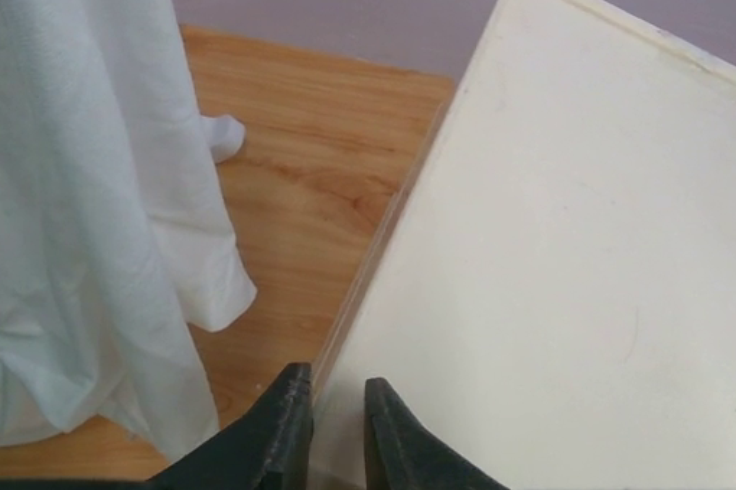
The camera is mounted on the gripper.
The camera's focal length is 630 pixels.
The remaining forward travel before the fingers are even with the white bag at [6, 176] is 0.041 metres.
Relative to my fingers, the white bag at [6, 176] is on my left.
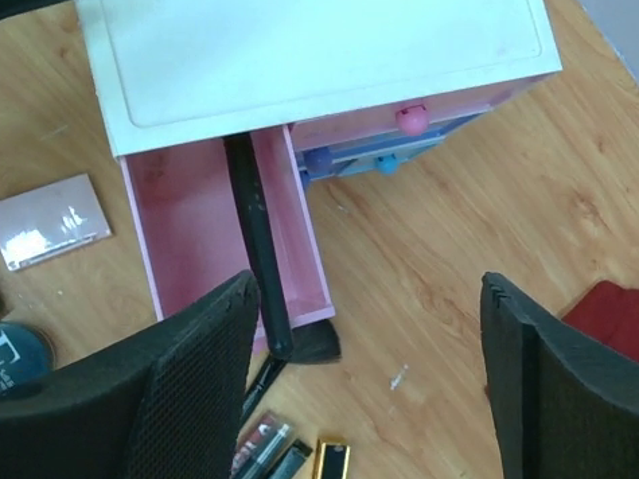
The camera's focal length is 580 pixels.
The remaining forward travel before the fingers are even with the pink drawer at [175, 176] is 0.134 metres.
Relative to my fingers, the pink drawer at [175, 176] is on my left.
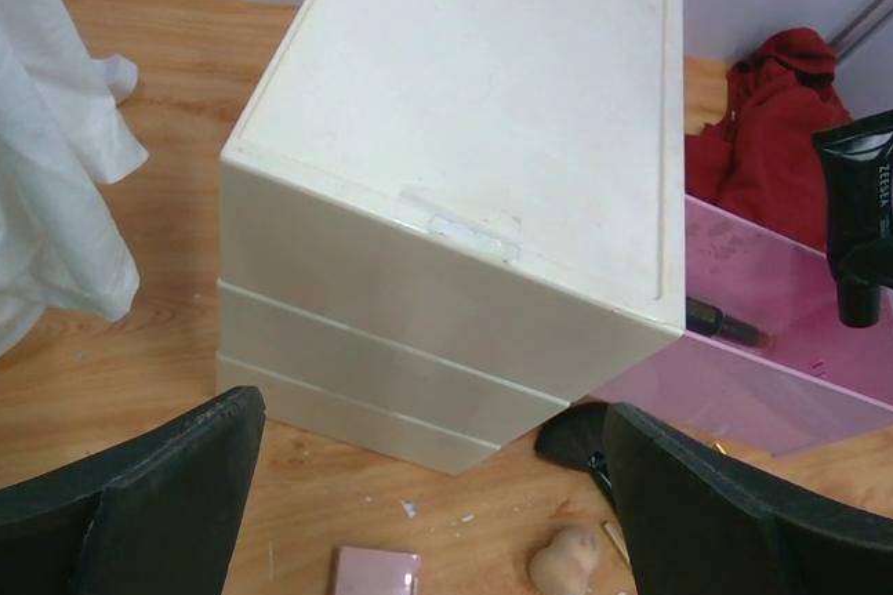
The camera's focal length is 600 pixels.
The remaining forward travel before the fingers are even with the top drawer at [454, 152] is 0.108 metres.
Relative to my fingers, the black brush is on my right.
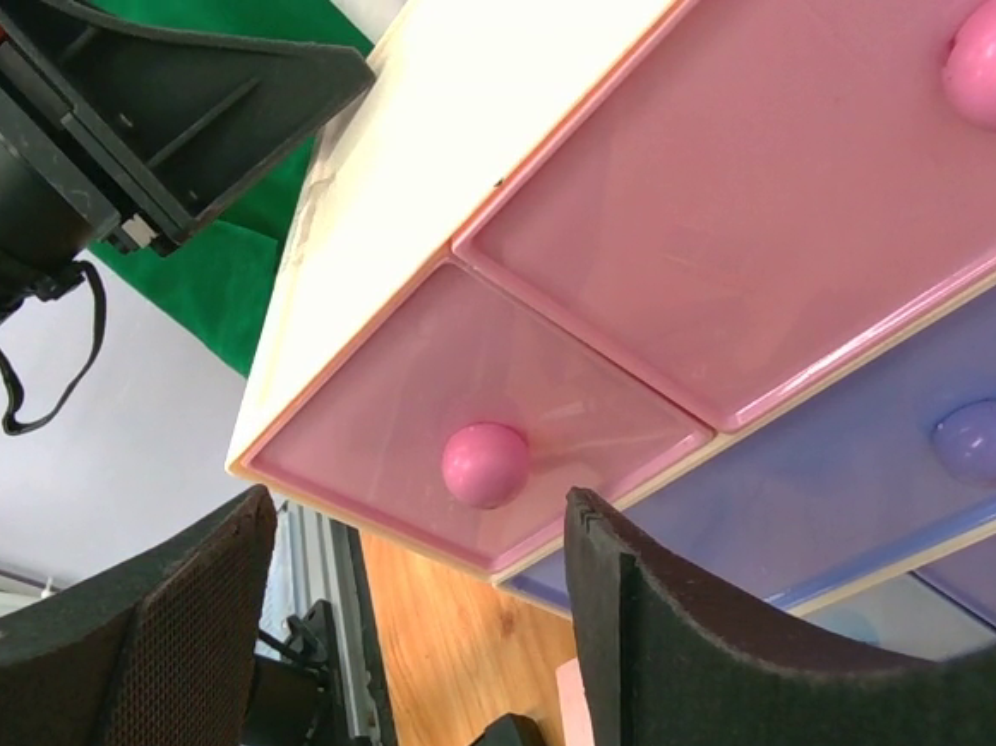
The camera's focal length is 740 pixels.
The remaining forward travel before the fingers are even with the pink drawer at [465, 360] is 0.019 metres.
